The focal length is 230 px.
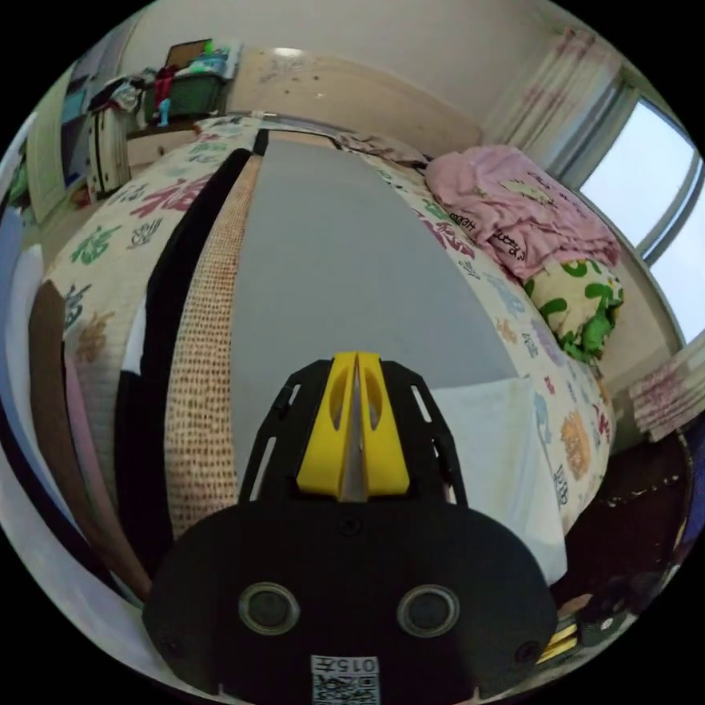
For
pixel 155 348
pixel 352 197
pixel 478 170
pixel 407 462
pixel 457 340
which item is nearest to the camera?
pixel 407 462

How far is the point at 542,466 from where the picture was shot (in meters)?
0.323

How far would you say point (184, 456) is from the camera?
0.581 feet

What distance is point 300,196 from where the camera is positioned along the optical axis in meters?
0.494

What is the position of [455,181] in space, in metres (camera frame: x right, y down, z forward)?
(0.545, -0.907, 0.916)

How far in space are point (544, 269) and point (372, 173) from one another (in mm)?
895

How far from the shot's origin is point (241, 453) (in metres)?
0.193

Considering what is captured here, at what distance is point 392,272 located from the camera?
43.3 centimetres

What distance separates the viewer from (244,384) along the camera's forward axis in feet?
0.755

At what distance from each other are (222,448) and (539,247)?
3.882 ft

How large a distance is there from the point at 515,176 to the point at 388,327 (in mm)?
1360

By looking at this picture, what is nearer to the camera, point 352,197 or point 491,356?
point 491,356

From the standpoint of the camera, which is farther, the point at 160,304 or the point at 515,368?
the point at 515,368

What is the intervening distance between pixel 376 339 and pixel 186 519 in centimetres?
32.4

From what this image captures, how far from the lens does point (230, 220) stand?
36.2cm

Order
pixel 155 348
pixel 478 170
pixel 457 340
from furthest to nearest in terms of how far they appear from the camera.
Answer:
pixel 478 170
pixel 457 340
pixel 155 348

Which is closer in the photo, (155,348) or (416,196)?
(155,348)

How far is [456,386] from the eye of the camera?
336 mm

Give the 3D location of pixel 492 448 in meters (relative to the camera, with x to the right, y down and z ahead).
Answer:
(0.228, 0.157, 0.305)

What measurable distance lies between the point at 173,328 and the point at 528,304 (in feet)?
3.522

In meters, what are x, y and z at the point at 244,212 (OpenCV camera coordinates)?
(-0.229, -0.295, 0.391)

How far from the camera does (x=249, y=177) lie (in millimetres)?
487

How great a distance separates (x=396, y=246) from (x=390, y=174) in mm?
849
